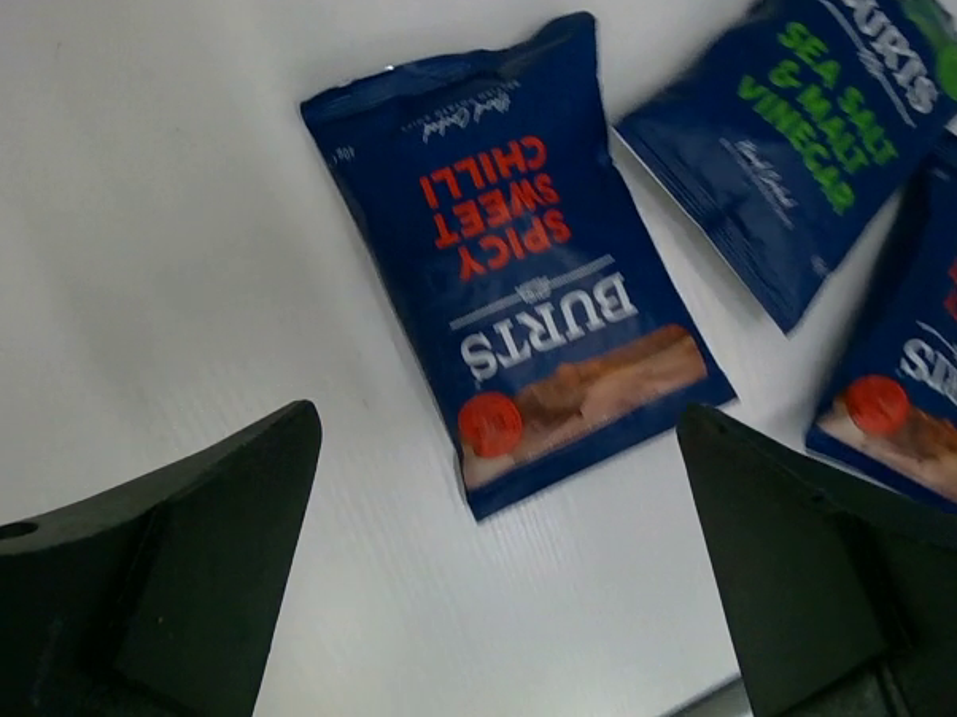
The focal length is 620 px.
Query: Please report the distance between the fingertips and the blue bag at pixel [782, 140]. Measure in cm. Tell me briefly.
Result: From the end effector fingertips to the blue bag at pixel [782, 140] it is 23 centimeters.
